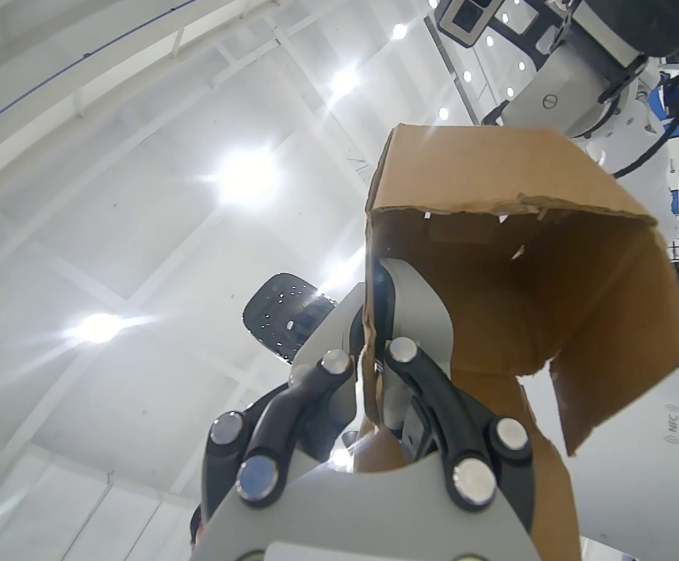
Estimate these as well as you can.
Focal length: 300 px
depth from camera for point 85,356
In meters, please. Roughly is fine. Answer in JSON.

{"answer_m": 3.48}

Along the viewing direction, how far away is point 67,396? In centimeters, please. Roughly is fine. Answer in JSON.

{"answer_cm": 343}

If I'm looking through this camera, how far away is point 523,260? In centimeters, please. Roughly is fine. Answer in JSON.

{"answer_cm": 16}

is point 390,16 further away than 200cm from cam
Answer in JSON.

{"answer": true}

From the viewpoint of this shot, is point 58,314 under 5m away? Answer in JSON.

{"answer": true}

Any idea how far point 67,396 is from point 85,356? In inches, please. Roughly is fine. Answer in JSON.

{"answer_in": 20}

